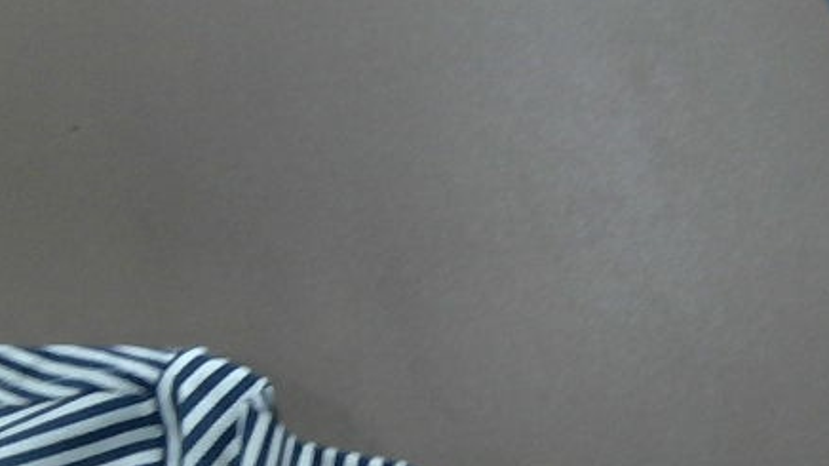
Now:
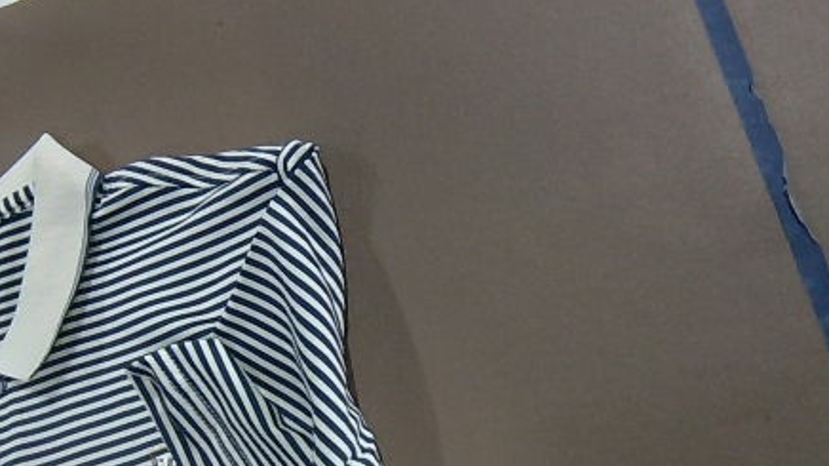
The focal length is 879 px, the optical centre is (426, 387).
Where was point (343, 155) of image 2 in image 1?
[274, 378]
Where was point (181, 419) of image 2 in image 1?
out of view
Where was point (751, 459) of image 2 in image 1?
out of view
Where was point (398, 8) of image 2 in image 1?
[390, 146]
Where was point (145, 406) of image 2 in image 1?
out of view
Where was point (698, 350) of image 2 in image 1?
out of view
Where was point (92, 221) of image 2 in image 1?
out of view
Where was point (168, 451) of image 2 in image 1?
out of view
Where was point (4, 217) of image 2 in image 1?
out of view
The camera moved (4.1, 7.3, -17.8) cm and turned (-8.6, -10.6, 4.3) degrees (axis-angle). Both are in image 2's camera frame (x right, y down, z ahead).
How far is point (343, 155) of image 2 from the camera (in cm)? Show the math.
In image 1: (274, 378)
Lens distortion: small
Corrected for the turn = (274, 378) rotated by (8.6, 10.6, -4.3) degrees = (432, 251)
Shift in y = 251 - 155 = 96 px
Pixels from centre = 251 - 387 = -136 px
Depth = (focal length * move down - pixels from centre * move ahead) / shift = (879 * 7.3 - (-136) * (-17.8)) / 96 = (6416.7 - 2420.8) / 96 = 3995.9 / 96 = 41.6 cm
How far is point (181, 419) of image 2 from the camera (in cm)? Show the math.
In image 1: out of view, so can't triangulate
Depth by eye ≈ 40.6 cm
